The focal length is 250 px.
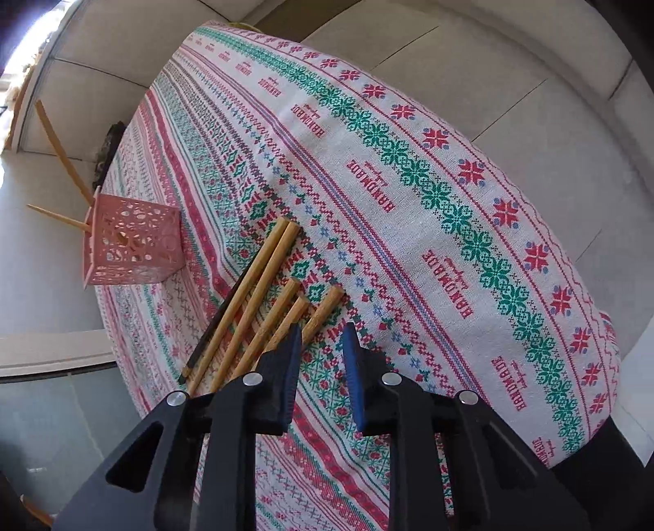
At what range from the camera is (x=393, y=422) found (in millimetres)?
66

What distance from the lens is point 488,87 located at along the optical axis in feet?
1.071

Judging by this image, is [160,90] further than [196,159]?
Yes

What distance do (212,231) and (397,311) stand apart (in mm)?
172

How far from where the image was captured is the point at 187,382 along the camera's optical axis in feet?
0.780

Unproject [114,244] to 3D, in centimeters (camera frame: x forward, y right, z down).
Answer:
(15.4, -17.1, -2.2)

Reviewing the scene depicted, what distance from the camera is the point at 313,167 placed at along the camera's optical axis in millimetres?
161

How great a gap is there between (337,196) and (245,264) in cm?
8.8

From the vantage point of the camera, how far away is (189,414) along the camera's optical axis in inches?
2.57

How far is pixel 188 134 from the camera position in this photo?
248 mm

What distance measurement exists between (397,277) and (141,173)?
41.3 cm

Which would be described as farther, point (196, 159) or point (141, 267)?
point (196, 159)

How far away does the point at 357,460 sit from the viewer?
14.6 centimetres

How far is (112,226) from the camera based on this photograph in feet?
0.503

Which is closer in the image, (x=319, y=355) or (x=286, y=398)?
(x=286, y=398)

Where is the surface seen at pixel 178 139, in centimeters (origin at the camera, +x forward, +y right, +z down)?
(25.8, -18.8, -17.1)

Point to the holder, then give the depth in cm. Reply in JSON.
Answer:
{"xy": [131, 249], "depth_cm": 16.9}

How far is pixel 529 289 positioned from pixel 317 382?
0.477ft
